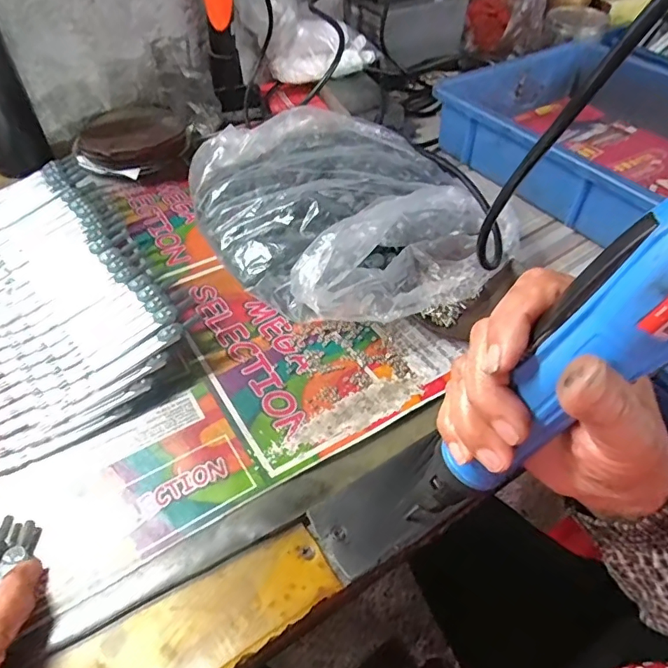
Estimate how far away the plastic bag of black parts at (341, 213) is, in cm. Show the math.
Opposite edges: (193, 209), (484, 211)
True size ≈ 27.2 cm
Size in the image = sqrt((484 - 193)^2 + (211 - 209)^2) = 291 px
Focal length ≈ 500 px
Distance = focal length * true size / size in the image = 500 * 27.2 / 291 = 46.7 cm
